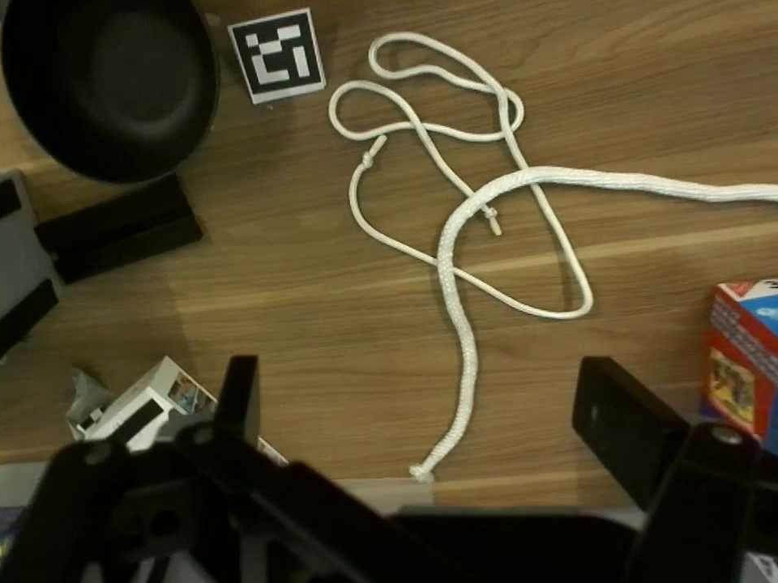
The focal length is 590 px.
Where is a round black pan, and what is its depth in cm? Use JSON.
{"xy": [112, 88], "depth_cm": 52.9}
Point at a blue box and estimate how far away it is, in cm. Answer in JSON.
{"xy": [771, 364], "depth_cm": 47.7}
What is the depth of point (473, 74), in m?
0.490
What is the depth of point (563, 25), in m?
0.468
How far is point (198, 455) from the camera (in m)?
0.109
